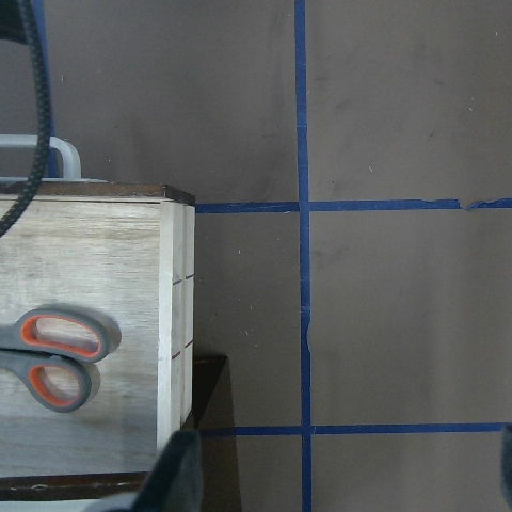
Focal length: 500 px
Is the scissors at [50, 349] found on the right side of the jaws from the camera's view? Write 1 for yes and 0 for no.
0

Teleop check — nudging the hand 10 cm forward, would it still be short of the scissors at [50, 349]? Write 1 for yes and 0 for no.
1

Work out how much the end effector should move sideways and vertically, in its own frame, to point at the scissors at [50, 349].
left 21.0 cm, down 3.4 cm

